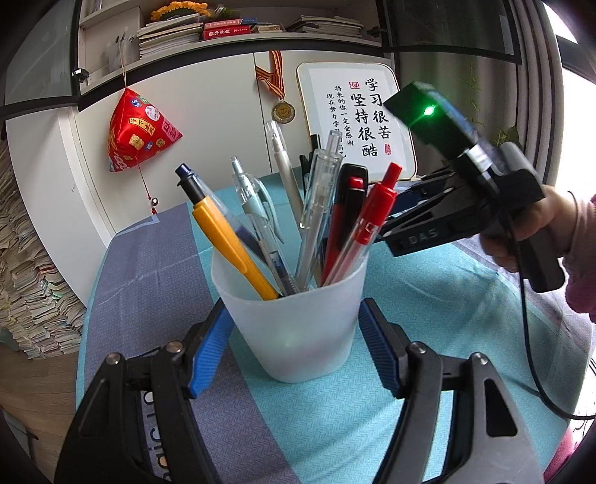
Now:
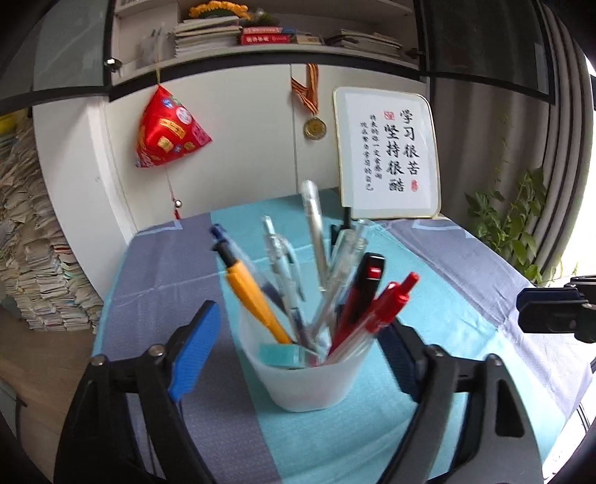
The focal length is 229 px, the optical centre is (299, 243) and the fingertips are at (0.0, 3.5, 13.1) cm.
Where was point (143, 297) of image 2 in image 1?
[125, 290]
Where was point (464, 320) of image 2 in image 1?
[461, 267]
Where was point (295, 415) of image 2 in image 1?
[294, 387]
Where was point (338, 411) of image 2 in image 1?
[343, 375]
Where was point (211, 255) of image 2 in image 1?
[189, 239]
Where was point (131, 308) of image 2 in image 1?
[113, 303]
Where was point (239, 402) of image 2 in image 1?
[230, 381]
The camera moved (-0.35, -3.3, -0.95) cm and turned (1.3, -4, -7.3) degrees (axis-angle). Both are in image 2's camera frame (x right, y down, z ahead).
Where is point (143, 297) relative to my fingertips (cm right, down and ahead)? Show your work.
Same point in image 1: (125, 290)
Lens distortion: too large to triangulate
Estimated depth: about 23.5 cm
Right of the camera: about -19.6 cm
Down from the camera: about 6.8 cm
Offset = (right, down, depth) - fingertips = (-19.6, 6.8, 23.5) - (0.0, 3.5, 13.1) = (-19.6, 3.3, 10.4) cm
Would closing now pinch that exact spot? no
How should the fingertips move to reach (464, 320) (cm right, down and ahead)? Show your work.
Same point in image 1: (461, 267)
Lens distortion: too large to triangulate
Estimated depth: about 18.9 cm
Right of the camera: about 17.9 cm
Down from the camera: about 8.4 cm
Offset = (right, down, depth) - fingertips = (17.9, 8.4, 18.9) - (0.0, 3.5, 13.1) = (17.9, 4.9, 5.8) cm
Would closing now pinch that exact spot? no
